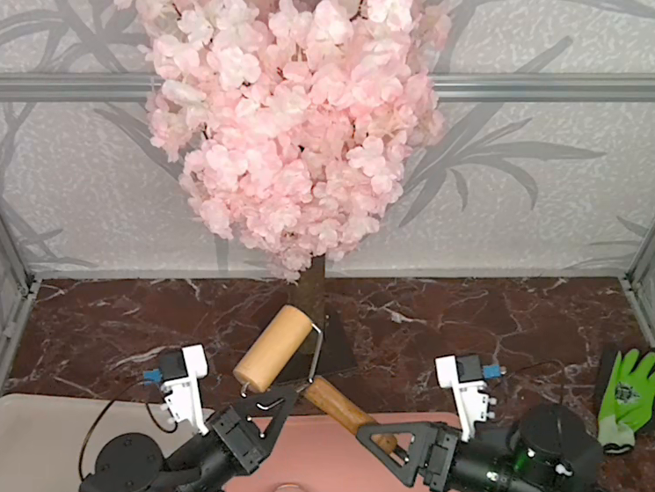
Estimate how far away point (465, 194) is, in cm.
113.9
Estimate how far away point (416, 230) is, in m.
1.21
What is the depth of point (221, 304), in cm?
119.4
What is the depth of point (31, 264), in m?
1.24
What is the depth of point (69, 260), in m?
1.24
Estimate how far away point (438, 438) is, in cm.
65.0
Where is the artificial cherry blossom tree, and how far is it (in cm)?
(293, 117), 64.4 cm
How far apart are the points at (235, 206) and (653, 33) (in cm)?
68.1
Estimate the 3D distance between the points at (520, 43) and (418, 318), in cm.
46.6
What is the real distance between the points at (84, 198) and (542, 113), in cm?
77.9
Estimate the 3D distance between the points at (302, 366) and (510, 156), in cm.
49.5
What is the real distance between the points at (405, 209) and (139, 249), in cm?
50.3
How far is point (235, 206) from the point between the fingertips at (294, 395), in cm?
21.3
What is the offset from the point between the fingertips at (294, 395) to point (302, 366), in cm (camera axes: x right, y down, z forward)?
1.0, -0.9, 40.2
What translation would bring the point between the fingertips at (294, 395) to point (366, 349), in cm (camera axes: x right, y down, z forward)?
11.9, -3.6, 43.0
